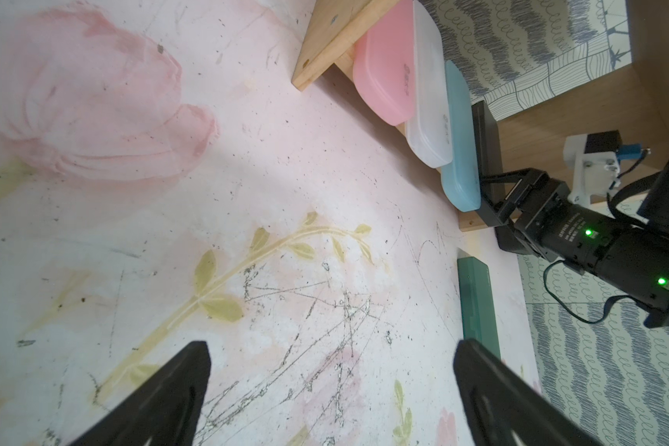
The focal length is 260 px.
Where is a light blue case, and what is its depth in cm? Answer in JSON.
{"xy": [460, 173], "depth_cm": 31.1}
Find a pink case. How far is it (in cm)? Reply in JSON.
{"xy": [385, 49], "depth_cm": 24.6}
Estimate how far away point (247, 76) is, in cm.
23.6
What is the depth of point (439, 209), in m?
0.44
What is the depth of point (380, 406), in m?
0.25
